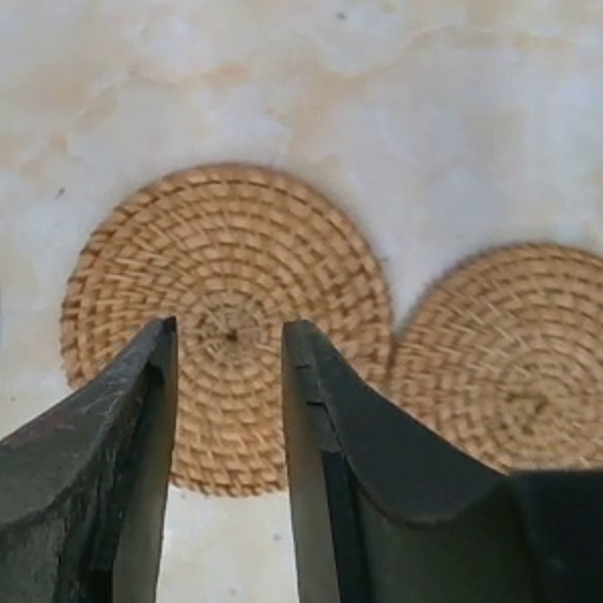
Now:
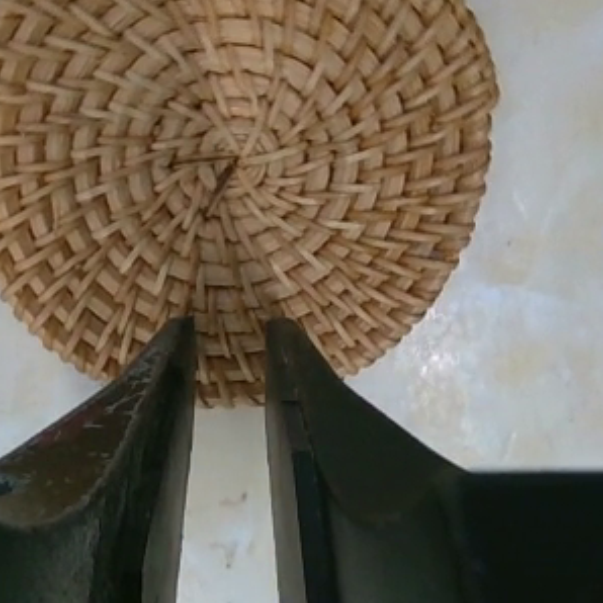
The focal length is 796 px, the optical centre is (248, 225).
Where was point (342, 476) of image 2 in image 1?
on the gripper
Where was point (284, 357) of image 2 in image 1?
on the gripper
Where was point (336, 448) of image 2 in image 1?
on the gripper
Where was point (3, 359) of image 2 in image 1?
hidden
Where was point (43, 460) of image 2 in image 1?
on the gripper
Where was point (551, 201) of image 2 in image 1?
out of view
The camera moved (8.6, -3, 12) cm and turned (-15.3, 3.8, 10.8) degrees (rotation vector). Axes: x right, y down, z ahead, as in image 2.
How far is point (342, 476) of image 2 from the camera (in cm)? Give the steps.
Same point in image 1: it moves with the camera, so can't triangulate
Depth: about 7.6 cm
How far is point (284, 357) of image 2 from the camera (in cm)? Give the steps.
Same point in image 1: it moves with the camera, so can't triangulate
Depth: about 11.9 cm
